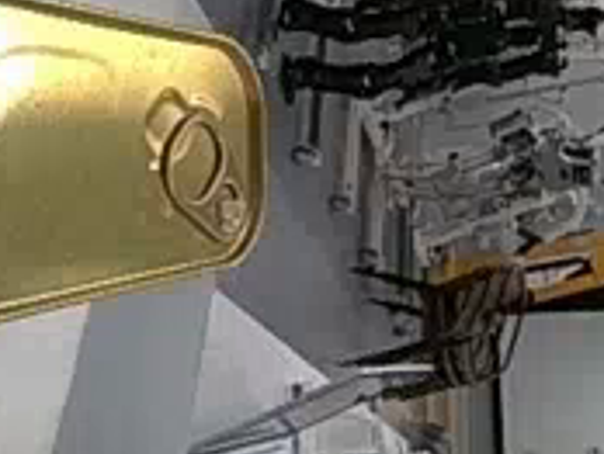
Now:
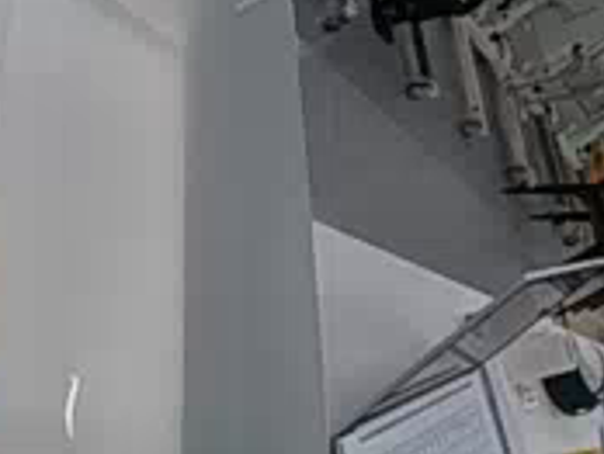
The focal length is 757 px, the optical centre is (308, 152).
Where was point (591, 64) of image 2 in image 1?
[462, 176]
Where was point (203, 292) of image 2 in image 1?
[103, 321]
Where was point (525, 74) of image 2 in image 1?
[401, 167]
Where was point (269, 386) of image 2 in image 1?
[143, 415]
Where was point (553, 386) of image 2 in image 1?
out of view
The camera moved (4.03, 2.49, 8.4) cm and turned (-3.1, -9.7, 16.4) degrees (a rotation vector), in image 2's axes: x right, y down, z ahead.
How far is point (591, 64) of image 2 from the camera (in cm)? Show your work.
Same point in image 1: (462, 176)
Lens distortion: small
Without the rotation = (462, 176) rotated by (3.1, 9.7, -16.4) degrees = (595, 70)
Disparity in y = 70 - 64 = 6 px, too small to triangulate
Estimated depth ≈ 408.1 cm
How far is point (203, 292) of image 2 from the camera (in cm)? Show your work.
Same point in image 1: (103, 321)
Lens distortion: small
Without the rotation = (103, 321) rotated by (3.1, 9.7, -16.4) degrees = (283, 306)
Disparity in x = 283 - 203 = 80 px
Pixels from centre = 283 - 308 = -25 px
Depth = (focal length × move right - pixels from centre × move ahead) / disparity = (757 × 4.03 - (-25) × 8.4) / 80 = (3050.71 - (-210)) / 80 = 3260.71 / 80 = 40.8 cm
